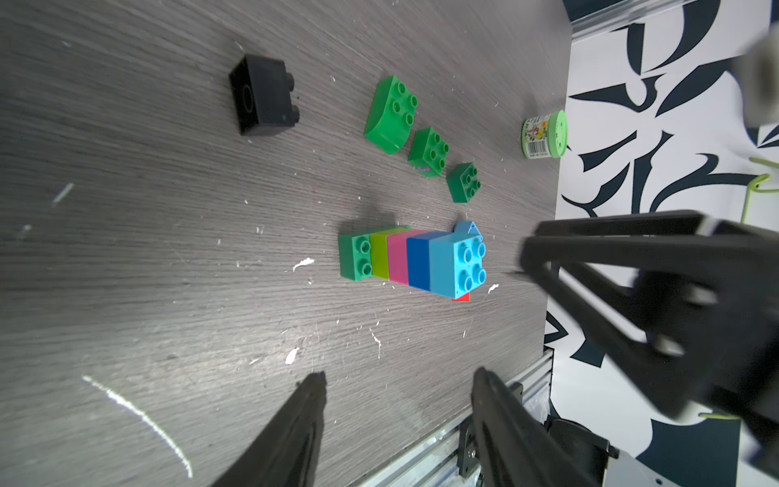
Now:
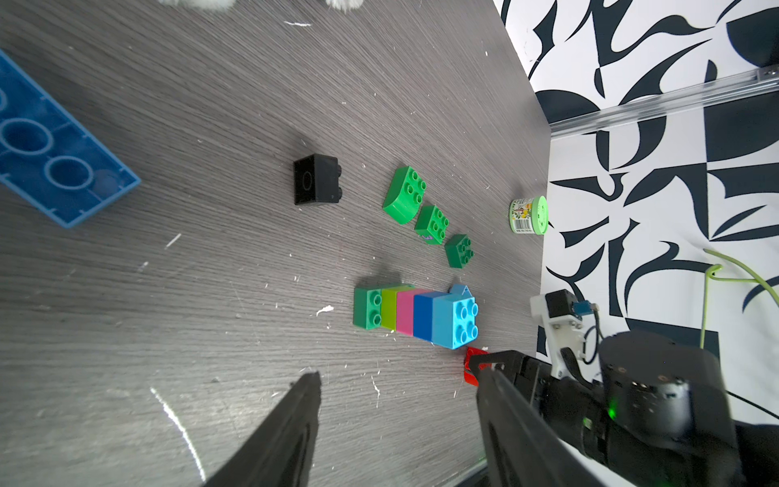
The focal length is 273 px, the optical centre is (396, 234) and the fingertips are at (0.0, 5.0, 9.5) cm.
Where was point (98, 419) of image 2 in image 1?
[15, 419]
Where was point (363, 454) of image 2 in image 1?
[368, 404]
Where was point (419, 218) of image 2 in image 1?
[412, 146]
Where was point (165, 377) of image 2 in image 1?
[100, 362]
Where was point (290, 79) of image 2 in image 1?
out of view
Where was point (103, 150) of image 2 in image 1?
out of view
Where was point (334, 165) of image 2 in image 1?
[281, 72]
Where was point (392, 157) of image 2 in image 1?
[371, 67]
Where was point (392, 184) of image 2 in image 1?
[374, 103]
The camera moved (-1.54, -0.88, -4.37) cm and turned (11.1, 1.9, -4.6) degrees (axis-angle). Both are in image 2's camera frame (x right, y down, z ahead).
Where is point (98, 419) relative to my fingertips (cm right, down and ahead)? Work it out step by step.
In image 1: (15, 419)
Lens distortion: small
Corrected for the turn = (15, 419) rotated by (-11.1, -1.9, 4.6) degrees = (-101, 481)
Shift in x = -101 - 98 = -199 px
Pixels from centre = -101 - 396 = -497 px
Depth = (focal length * move right - pixels from centre * move ahead) / shift = (273 * (-1.54) - (-497) * (-4.37)) / (-199) = (-420.42 - 2171.89) / (-199) = -2592.31 / (-199) = 13.0 cm
Right of the camera ≈ -14.2 cm
Down from the camera ≈ 8.3 cm
Offset = (right, down, depth) - fingertips = (-14.2, 8.3, 13.0) - (0.0, 5.0, 9.5) = (-14.2, 3.3, 3.5) cm
Is that point where the fingertips would close? no
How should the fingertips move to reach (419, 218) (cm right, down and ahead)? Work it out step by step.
In image 1: (412, 146)
Lens distortion: small, but non-square pixels can throw off triangulation
Depth ≈ 31.6 cm
Right of the camera ≈ 2.7 cm
Down from the camera ≈ -1.7 cm
Offset = (right, down, depth) - fingertips = (2.7, -1.7, 31.6) - (0.0, 5.0, 9.5) = (2.7, -6.7, 22.1) cm
Is that point where the fingertips would close? no
